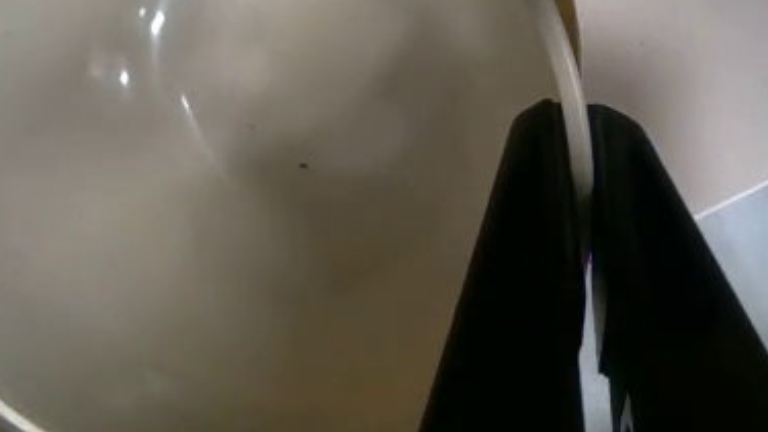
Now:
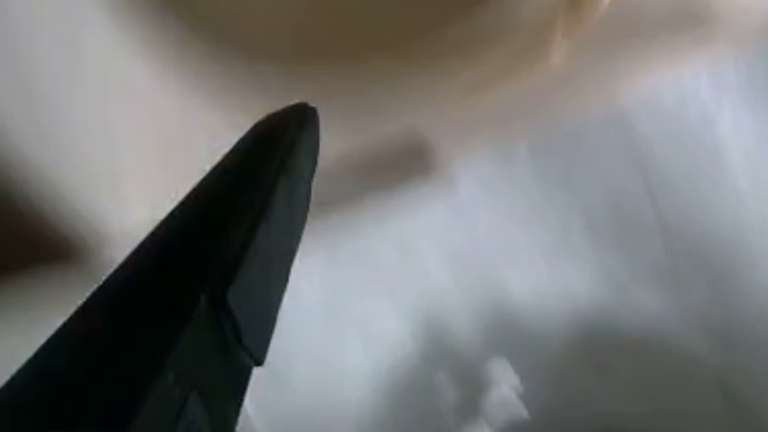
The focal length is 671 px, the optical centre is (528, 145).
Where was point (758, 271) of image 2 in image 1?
out of view
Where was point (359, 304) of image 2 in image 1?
out of view
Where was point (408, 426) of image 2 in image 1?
out of view
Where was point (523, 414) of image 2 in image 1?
out of view
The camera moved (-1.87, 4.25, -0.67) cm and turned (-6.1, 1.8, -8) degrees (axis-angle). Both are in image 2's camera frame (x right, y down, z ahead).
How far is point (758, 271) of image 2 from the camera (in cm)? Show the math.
Match in image 1: out of view, so can't triangulate
Depth by eye ≈ 55.1 cm
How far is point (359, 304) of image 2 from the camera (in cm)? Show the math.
Match in image 1: out of view, so can't triangulate
Depth by eye ≈ 69.0 cm
